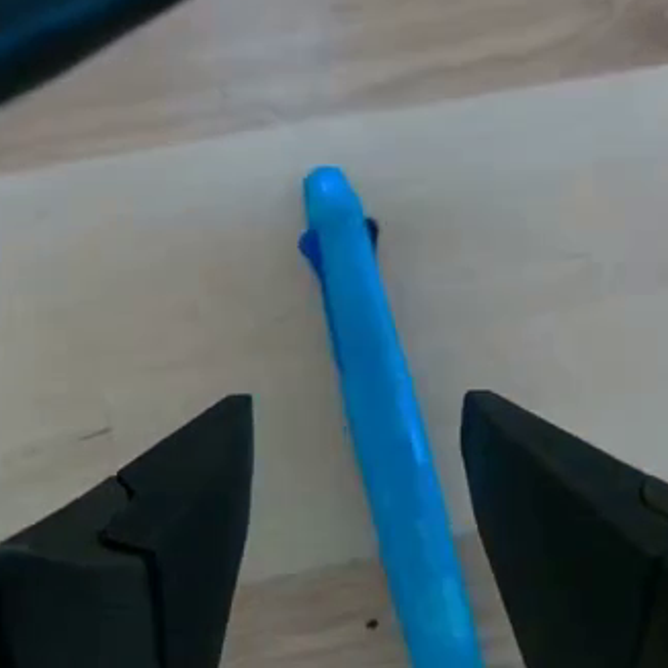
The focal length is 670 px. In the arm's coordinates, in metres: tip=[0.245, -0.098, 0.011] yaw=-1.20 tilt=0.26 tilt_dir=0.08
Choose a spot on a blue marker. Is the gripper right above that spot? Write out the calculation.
Blue marker: pixel (373, 416)
Going straight down, the gripper lands at: (351, 405)
Offset right in the image ≈ 0.004 m
Offset up in the image ≈ -0.003 m
Image right, in the arm's axes = (cos(yaw), sin(yaw)) = (cos(-1.20), sin(-1.20)) = (0.362, -0.932)
Image up, in the arm's axes = (-sin(yaw), cos(yaw)) = (0.932, 0.362)
Move = offset right × image right + offset up × image up = 0.004 × (0.362, -0.932) + (-0.003) × (0.932, 0.362) = (-0.001, -0.005) m
Goal = tip + move = (0.245, -0.098) + (-0.001, -0.005) = (0.244, -0.103) m
Length of the move = √((-0.001)² + (-0.005)²) = 0.005 m
Lined up (within 0.02 m)? 0.005 < 0.02, so yes
